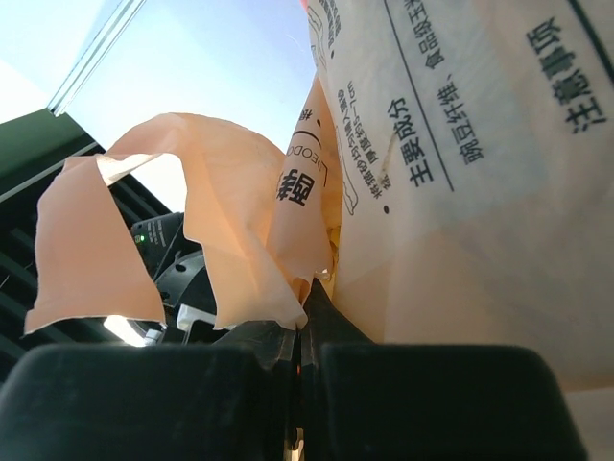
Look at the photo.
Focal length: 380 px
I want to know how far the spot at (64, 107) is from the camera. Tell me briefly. In this image, the depth of the spot at (64, 107) is roughly 94.4 centimeters.
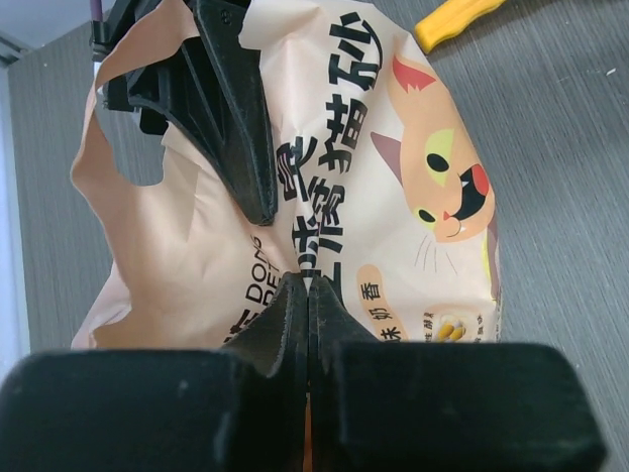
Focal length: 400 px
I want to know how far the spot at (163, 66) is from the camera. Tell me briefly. In this image, the depth of the spot at (163, 66) is roughly 17.2 centimeters.
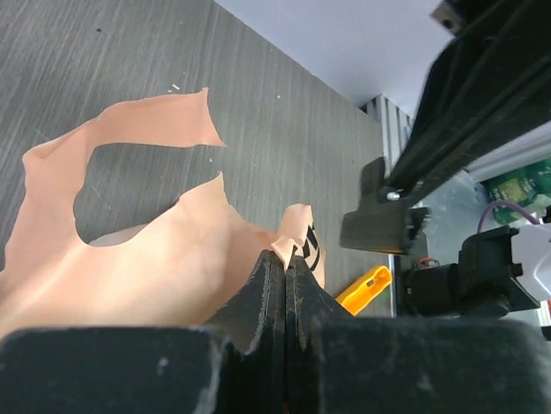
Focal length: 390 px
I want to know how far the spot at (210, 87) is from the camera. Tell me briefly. In this image, the depth of the spot at (210, 87) is roughly 38.8 centimeters.
